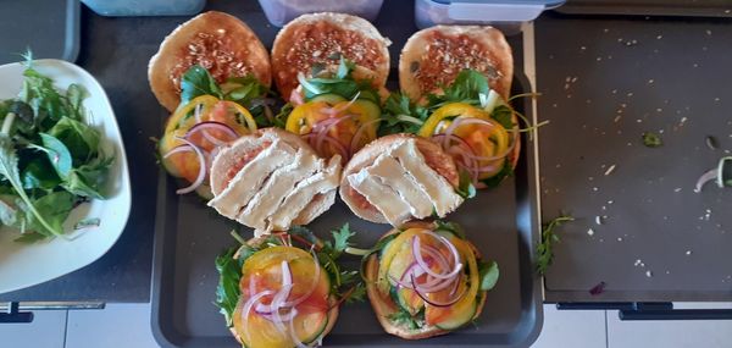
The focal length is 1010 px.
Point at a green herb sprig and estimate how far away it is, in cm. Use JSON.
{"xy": [549, 242], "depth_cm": 93.3}
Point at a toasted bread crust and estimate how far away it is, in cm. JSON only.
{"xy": [371, 156], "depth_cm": 86.5}
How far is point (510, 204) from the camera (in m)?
0.94
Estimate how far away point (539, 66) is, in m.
0.98
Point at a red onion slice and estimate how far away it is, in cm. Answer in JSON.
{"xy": [483, 123], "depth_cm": 89.2}
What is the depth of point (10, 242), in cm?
88.7
